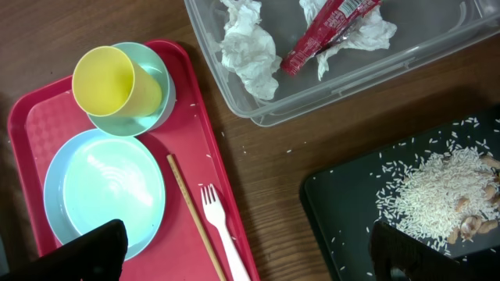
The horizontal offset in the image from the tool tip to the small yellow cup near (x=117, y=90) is 163 mm left.
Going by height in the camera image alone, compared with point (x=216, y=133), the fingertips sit lower.
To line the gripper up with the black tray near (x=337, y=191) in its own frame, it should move 110 mm right and 117 mm down.
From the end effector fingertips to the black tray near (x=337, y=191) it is 246 mm.
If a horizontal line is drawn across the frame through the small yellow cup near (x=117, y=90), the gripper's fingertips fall below it.
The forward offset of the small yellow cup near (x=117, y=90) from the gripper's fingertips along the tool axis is 237 mm.
